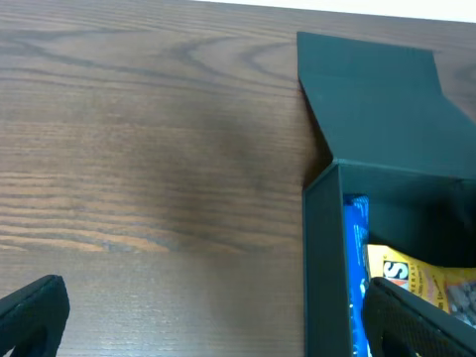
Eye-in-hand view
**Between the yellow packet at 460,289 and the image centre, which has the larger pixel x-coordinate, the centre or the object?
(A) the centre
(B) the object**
(B)

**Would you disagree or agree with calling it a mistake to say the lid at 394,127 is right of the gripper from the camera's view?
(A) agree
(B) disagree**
(B)

